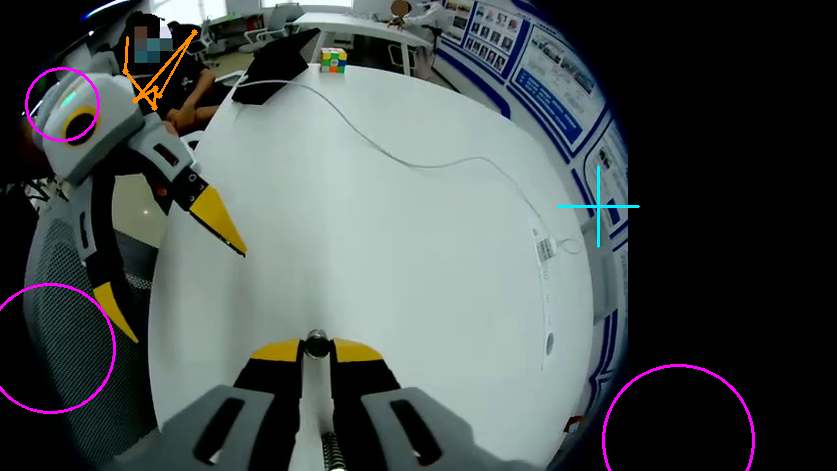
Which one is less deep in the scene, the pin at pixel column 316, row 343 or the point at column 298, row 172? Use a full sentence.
The pin at pixel column 316, row 343 is closer to the camera.

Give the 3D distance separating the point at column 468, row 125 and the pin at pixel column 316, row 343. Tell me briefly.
approx 51.2 centimetres

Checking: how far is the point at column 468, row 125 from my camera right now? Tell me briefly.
The depth is 31.6 centimetres.

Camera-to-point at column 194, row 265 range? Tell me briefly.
The depth is 18.8 centimetres.

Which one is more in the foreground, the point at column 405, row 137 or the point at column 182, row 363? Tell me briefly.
The point at column 182, row 363 is the nearer one.

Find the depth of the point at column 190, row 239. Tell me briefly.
19.8 centimetres from the camera.

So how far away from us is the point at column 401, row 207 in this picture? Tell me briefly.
Approximately 21.9 centimetres.

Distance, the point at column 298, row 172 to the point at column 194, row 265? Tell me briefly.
~15.7 centimetres

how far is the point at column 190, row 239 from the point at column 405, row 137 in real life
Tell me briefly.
It comes to 32.7 centimetres.

